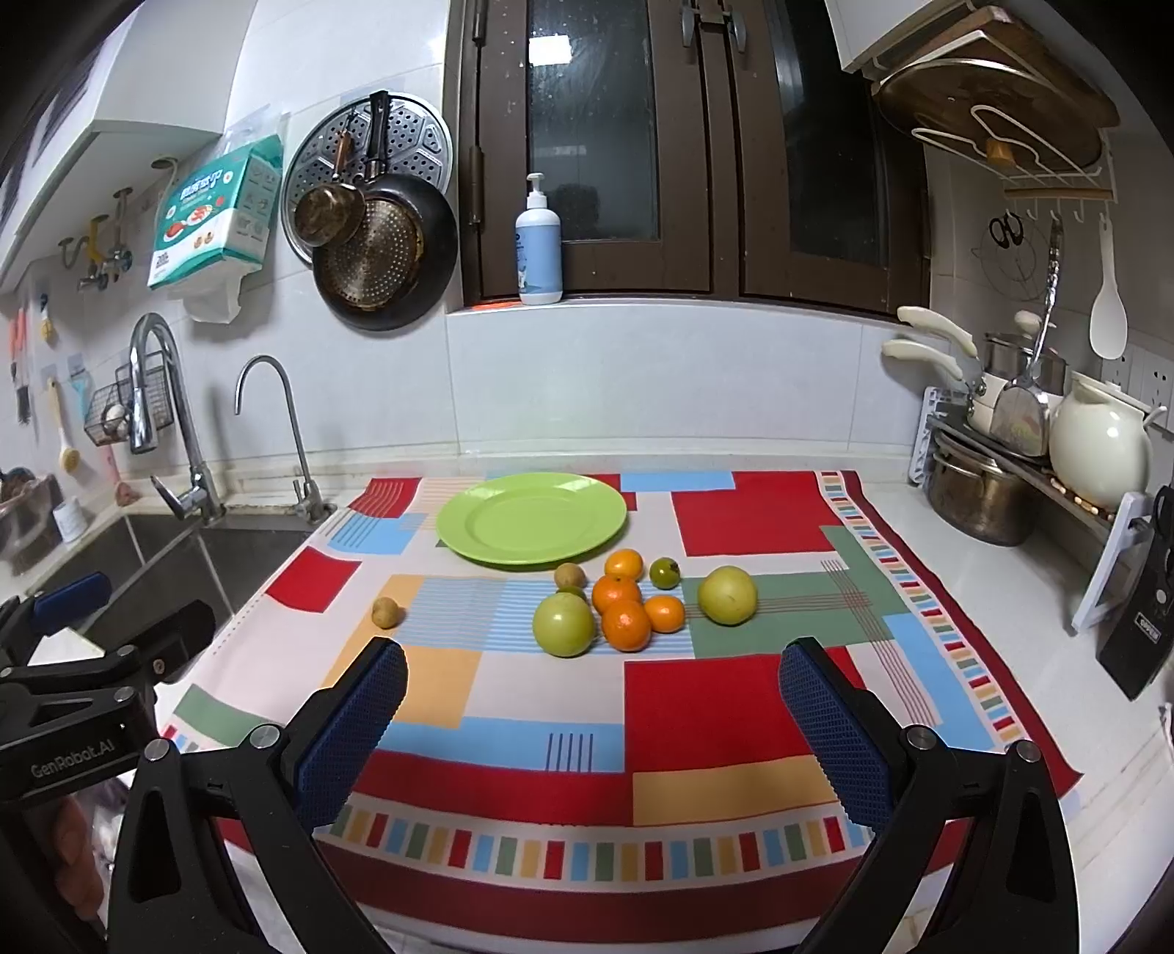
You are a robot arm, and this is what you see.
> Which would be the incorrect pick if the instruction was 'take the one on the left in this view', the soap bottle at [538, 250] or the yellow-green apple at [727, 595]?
The yellow-green apple
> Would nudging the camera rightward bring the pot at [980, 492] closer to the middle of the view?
Yes
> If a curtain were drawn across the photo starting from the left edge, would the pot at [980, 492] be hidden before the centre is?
No
